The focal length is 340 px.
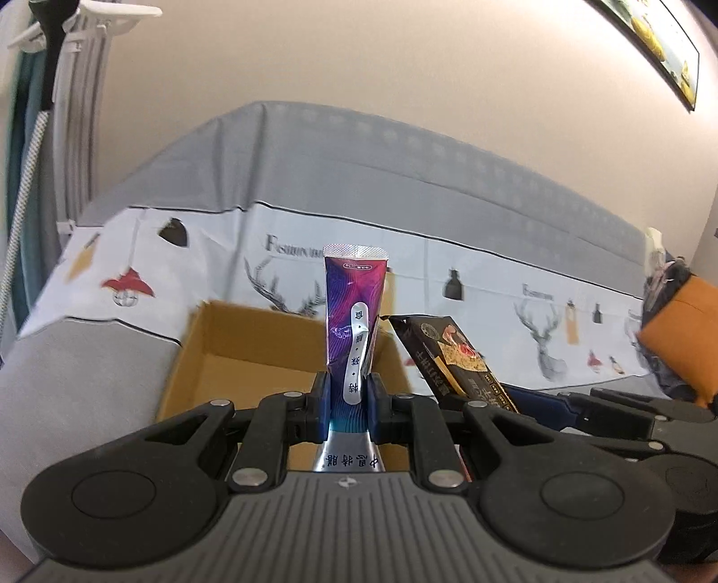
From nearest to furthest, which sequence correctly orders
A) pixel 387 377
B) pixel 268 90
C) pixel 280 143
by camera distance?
pixel 387 377 < pixel 280 143 < pixel 268 90

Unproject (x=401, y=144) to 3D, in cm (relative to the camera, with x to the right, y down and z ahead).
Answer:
(11.0, -34.3, 67.6)

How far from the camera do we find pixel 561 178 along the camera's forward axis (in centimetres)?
84.4

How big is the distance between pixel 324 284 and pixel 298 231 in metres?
0.109

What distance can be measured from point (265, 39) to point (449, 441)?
901 millimetres

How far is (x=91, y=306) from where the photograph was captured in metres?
0.308

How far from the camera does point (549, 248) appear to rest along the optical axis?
2.623 feet

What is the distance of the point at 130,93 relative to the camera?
0.626m

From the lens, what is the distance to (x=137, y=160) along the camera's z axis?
28.51 inches

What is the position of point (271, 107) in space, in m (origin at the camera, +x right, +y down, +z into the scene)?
(-0.170, -0.410, 0.613)

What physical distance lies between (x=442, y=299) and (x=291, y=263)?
31.0 centimetres

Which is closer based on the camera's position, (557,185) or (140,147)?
(140,147)

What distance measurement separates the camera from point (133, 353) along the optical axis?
0.998 ft

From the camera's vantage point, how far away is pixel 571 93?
0.724m

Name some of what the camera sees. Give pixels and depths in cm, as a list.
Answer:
- black cracker pack (453, 359): 18.3 cm
- white cover (216, 251): 53.8 cm
- grey sofa seat (85, 372): 24.6 cm
- open cardboard box (251, 350): 49.1 cm

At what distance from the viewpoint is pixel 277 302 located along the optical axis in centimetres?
56.5

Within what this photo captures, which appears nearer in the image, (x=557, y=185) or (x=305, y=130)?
(x=305, y=130)

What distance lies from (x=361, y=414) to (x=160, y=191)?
2.020 ft
